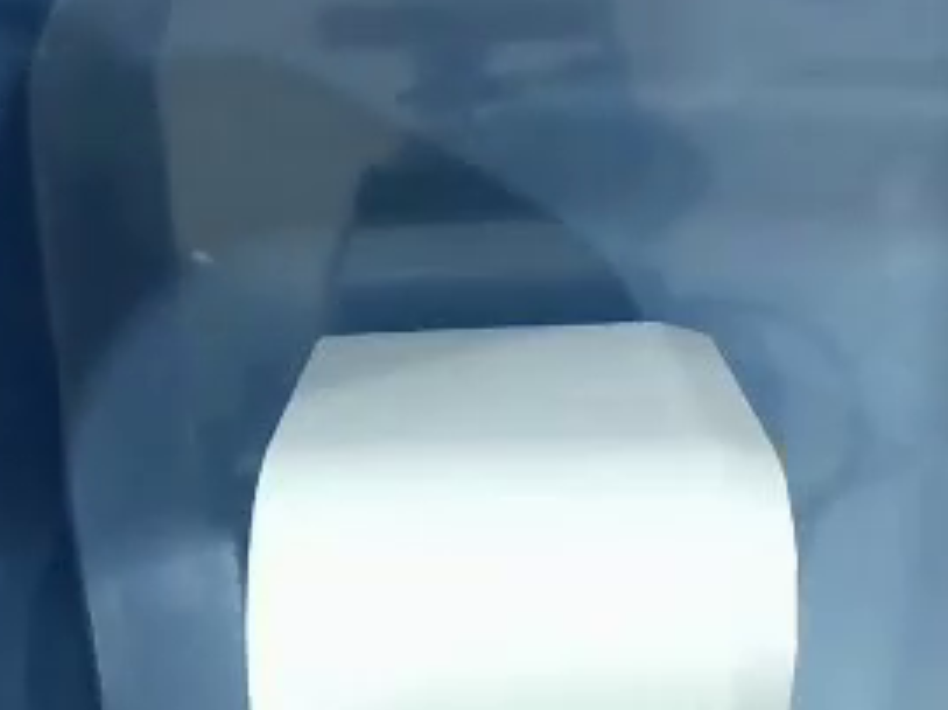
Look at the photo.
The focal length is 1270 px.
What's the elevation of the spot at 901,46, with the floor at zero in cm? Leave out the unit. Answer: 0.0
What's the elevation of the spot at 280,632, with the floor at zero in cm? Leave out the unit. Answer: 7.9
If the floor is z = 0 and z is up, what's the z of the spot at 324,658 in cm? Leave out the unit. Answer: 8.0
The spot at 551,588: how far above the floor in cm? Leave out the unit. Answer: 7.8
